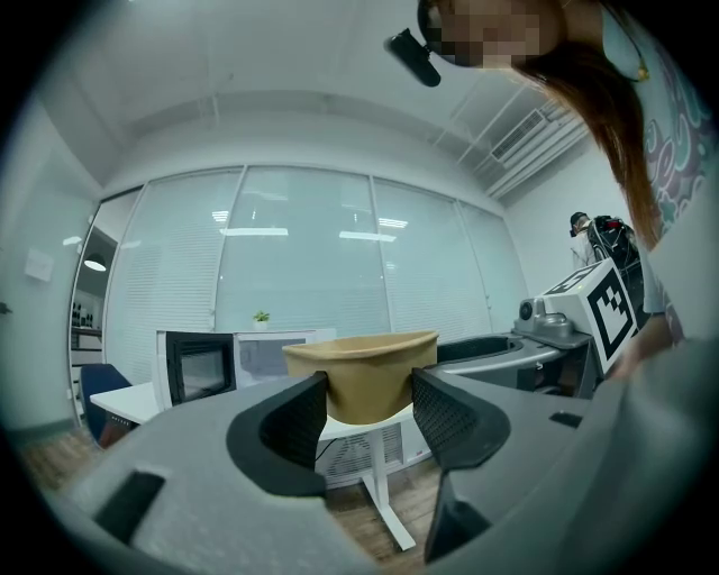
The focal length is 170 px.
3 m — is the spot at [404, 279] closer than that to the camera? yes
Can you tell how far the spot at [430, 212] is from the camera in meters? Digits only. 1.46
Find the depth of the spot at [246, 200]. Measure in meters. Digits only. 0.98
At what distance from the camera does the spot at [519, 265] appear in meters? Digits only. 1.81
